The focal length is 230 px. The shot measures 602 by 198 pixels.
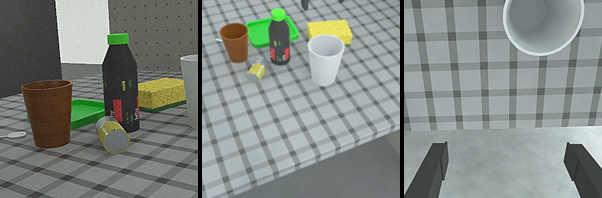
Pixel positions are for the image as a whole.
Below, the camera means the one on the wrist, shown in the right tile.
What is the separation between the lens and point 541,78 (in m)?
0.362

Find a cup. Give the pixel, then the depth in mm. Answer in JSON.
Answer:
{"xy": [542, 24], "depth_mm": 319}

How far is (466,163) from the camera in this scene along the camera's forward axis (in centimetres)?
68.2

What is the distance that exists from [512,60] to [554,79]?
0.076 meters

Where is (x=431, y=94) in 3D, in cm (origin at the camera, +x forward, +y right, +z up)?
(36.0, -11.5, 0.8)

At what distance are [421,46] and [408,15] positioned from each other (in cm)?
4.6

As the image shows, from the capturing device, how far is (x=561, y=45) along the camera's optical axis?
0.798 feet

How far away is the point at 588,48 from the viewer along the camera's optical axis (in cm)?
34.8

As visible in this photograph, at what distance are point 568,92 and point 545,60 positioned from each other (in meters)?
0.068

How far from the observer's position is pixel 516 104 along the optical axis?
14.83 inches

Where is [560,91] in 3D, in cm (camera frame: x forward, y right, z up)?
(37.2, 9.2, 1.3)

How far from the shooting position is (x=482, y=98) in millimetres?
369

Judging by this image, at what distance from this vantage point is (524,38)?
0.286 meters

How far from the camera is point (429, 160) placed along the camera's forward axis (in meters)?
0.098

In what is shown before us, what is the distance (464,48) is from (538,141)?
21.31 inches
